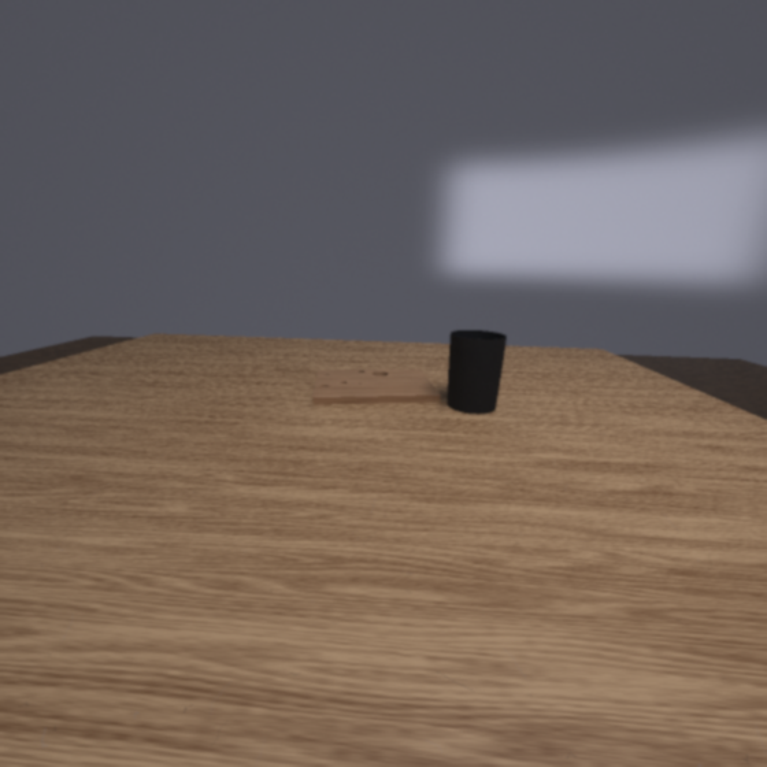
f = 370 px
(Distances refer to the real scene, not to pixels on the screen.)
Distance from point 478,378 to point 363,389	18.3 cm
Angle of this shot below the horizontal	18°
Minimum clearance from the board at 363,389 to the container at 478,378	1.0 cm
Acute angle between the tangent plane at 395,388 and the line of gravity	90°
